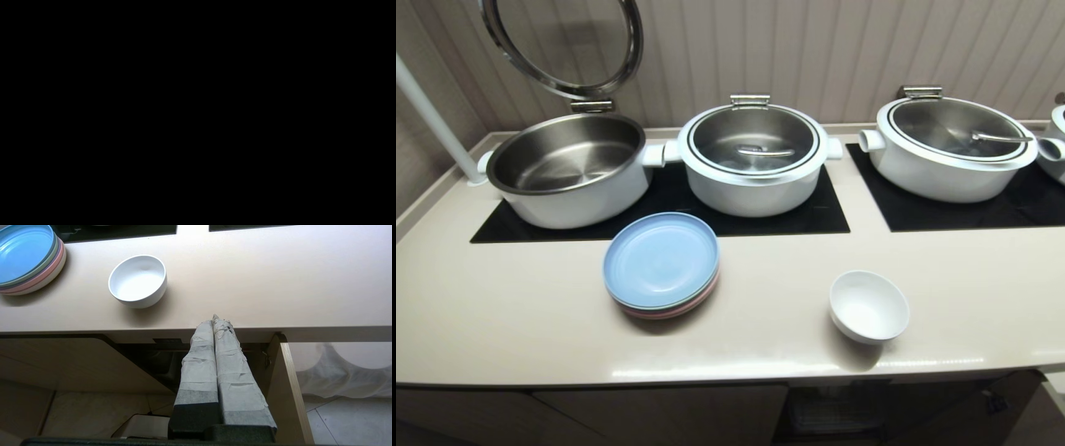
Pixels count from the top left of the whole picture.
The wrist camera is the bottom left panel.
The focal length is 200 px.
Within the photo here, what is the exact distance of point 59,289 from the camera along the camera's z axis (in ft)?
1.524

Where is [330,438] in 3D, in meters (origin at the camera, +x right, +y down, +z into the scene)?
(0.716, 0.552, 1.057)

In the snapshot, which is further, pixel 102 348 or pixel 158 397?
pixel 158 397

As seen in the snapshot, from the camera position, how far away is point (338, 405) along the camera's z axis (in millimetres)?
1116

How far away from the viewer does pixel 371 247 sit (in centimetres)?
41.9

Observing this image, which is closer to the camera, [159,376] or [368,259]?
[368,259]

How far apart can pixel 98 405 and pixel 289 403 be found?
125.3 centimetres

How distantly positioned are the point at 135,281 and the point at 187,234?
0.183 meters

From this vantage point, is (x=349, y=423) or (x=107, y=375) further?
(x=349, y=423)

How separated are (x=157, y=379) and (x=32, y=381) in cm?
71.1

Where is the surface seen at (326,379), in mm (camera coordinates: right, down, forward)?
(512, 176, 783)

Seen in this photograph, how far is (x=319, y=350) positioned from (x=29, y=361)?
1.067 m

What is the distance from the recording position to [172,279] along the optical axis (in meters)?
0.442

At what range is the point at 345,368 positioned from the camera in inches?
29.33

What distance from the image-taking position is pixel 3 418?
1.038m

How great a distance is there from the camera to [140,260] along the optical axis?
0.411m

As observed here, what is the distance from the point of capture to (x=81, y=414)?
1255 mm

